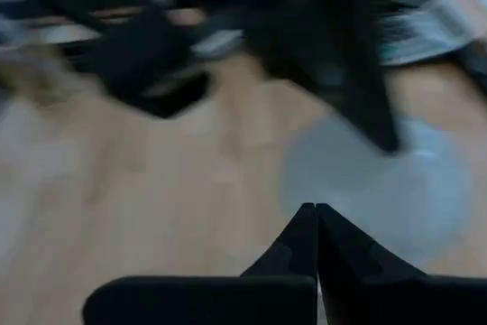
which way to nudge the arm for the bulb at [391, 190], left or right It's right for the bulb at [391, 190].
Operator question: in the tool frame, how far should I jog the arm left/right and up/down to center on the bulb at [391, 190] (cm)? It's 11 cm to the right and 9 cm down.
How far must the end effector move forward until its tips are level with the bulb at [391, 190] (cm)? 20 cm from the fingertips.
